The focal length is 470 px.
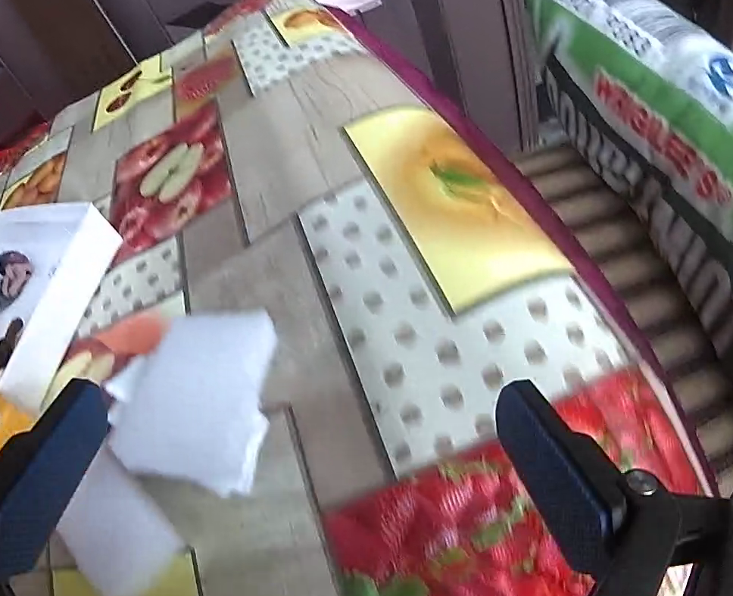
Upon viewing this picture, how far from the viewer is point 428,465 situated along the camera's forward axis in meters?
0.17

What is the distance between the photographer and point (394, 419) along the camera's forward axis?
0.19 meters

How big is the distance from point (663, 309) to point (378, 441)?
0.991 ft

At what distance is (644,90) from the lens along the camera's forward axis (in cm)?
31.0

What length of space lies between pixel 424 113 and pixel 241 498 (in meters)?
0.25

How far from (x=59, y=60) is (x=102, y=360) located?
609mm

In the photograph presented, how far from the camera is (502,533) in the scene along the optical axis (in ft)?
0.49

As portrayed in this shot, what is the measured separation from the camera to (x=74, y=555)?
6.86 inches

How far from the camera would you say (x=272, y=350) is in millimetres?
228

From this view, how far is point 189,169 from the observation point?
34.2 cm

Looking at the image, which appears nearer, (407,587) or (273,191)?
(407,587)

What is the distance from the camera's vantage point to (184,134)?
1.240ft

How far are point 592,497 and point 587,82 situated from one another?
1.364ft

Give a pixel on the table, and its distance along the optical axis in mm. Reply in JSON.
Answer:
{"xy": [274, 158], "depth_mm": 302}

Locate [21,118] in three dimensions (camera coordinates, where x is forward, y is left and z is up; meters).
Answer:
(0.710, 0.703, 0.357)

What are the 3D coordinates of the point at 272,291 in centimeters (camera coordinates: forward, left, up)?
(24.6, 5.0, 0.3)

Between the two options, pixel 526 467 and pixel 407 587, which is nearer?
pixel 526 467

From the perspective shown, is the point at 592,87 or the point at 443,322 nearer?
the point at 443,322
